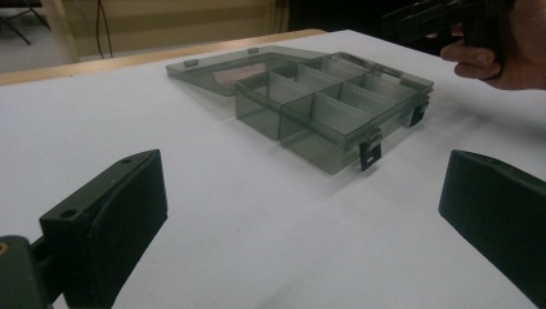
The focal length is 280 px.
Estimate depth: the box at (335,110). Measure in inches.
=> 10.1 in.
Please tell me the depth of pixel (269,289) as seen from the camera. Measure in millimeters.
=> 153 mm.
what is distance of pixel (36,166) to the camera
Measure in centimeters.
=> 21.0 cm.
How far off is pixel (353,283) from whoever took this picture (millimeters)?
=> 159 mm.
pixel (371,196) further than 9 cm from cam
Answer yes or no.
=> Yes.
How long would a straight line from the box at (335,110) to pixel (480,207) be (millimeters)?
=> 186 mm.
